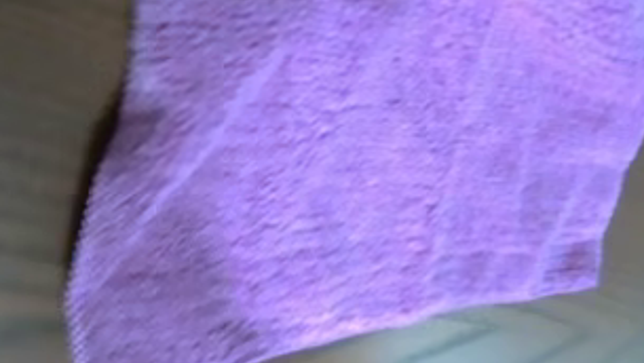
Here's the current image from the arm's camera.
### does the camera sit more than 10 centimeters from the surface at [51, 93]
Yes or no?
yes

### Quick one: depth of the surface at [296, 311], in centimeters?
I'd say 25.3 centimeters.

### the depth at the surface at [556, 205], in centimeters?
Close to 33.7 centimeters.

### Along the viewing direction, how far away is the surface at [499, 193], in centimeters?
Around 30.3 centimeters.

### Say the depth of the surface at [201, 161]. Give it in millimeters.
Around 207 millimeters.

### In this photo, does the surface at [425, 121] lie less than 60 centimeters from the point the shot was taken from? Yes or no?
yes

